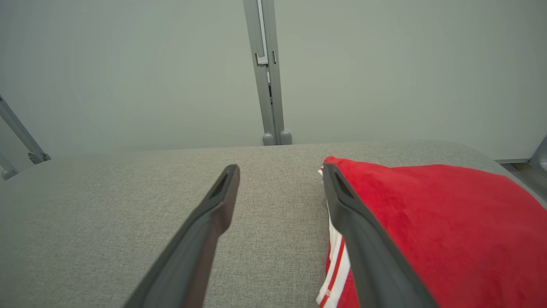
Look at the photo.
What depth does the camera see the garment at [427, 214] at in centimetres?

19.2

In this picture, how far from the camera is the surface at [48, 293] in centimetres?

20.6

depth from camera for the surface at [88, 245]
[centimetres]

25.2

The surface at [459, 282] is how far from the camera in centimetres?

15.9

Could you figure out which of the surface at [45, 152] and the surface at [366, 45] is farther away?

surface at [45, 152]

